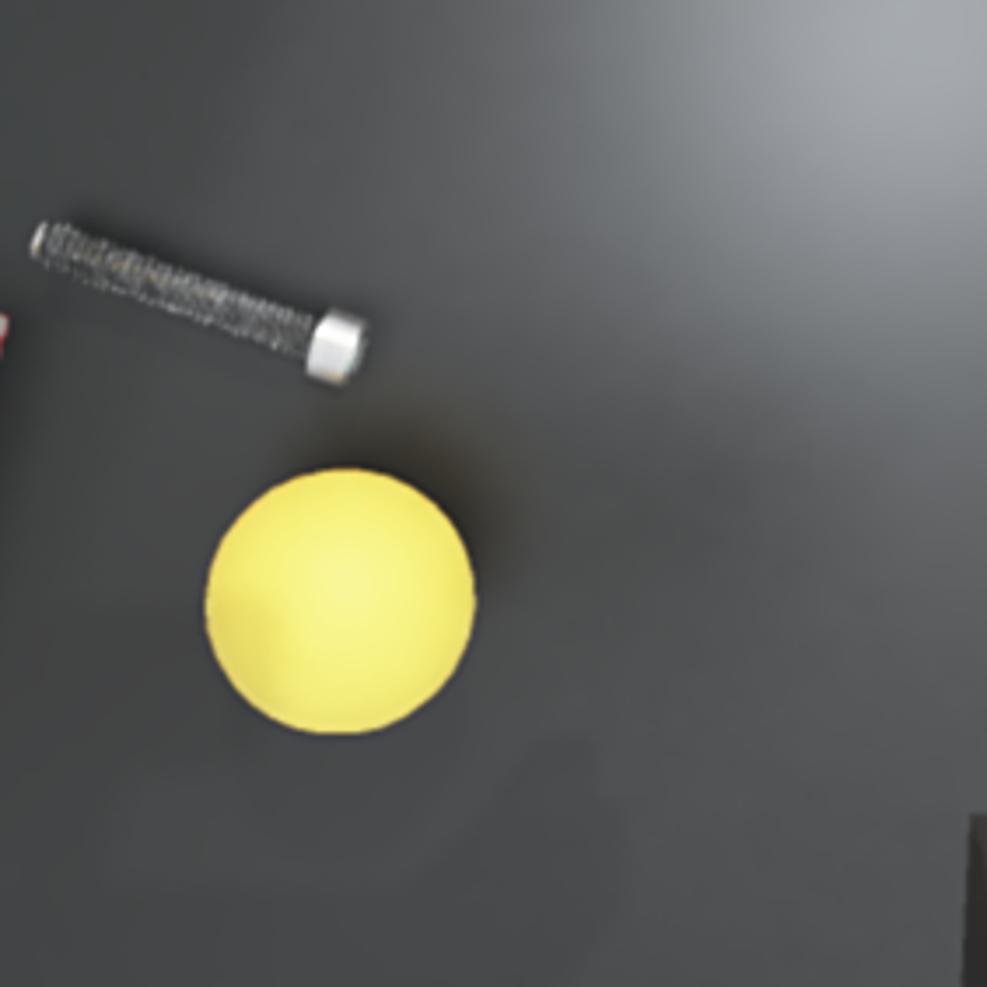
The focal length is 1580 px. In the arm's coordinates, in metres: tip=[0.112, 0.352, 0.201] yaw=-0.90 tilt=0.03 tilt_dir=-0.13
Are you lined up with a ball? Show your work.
Ball: at (341, 600)
Going straight down, the gripper lands at: (584, 412)
Gap right in the picture ≈ -0.034 m
Gap up in the picture ≈ -0.019 m
Picture right, in the arm's axes = (cos(yaw), sin(yaw)) = (cos(-0.90), sin(-0.90)) = (0.622, -0.783)
Picture up, in the arm's axes = (-sin(yaw), cos(yaw)) = (0.783, 0.622)
Move = gap right × picture right + gap up × picture up = -0.034 × (0.622, -0.783) + (-0.019) × (0.783, 0.622) = (-0.036, 0.015) m
New position = tip + move = (0.112, 0.352) + (-0.036, 0.015) = (0.076, 0.367) m
Length of the move = √((-0.036)² + 0.015²) = 0.039 m
Lined up (within 0.02 m)? 0.039 ≥ 0.02, so no
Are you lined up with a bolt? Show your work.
Bolt: at (208, 302)
Going straight down, the gripper lands at: (584, 412)
Gap right in the picture ≈ -0.061 m
Gap up in the picture ≈ 0.021 m
Picture right, in the arm's axes = (cos(yaw), sin(yaw)) = (cos(-0.90), sin(-0.90)) = (0.622, -0.783)
Picture up, in the arm's axes = (-sin(yaw), cos(yaw)) = (0.783, 0.622)
Move = gap right × picture right + gap up × picture up = -0.061 × (0.622, -0.783) + 0.021 × (0.783, 0.622) = (-0.021, 0.061) m
New position = tip + move = (0.112, 0.352) + (-0.021, 0.061) = (0.091, 0.413) m
Length of the move = √((-0.021)² + 0.061²) = 0.065 m
Lined up (within 0.02 m)? 0.065 ≥ 0.02, so no
